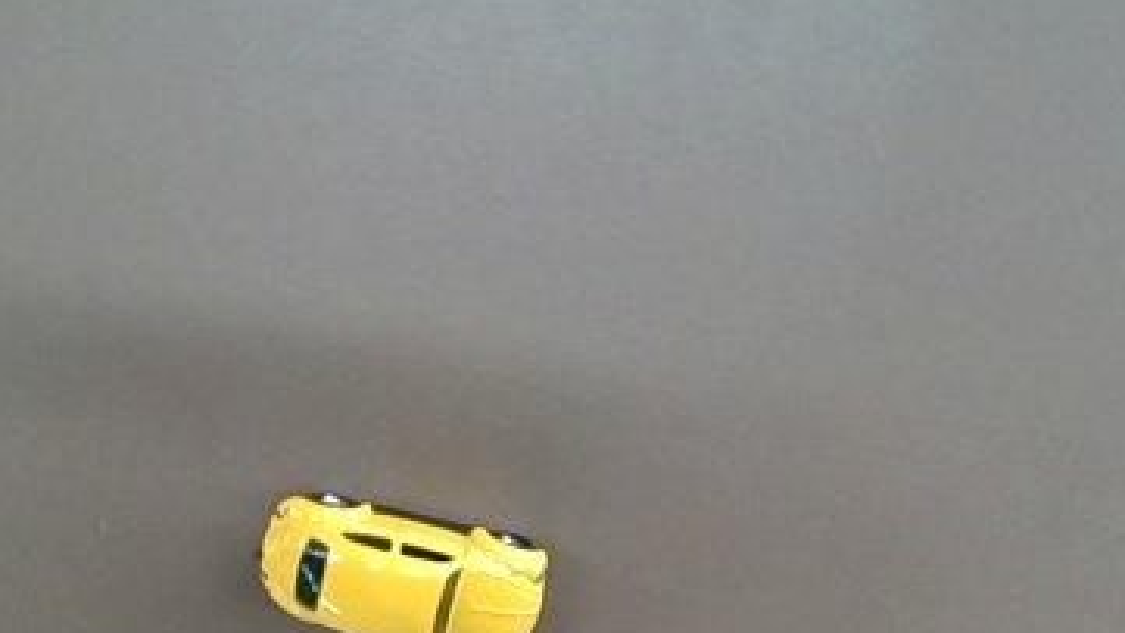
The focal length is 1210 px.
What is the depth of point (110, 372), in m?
0.438
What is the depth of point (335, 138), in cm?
41.5
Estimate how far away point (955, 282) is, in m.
0.432
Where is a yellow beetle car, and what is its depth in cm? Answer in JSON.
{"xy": [369, 572], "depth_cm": 41.4}
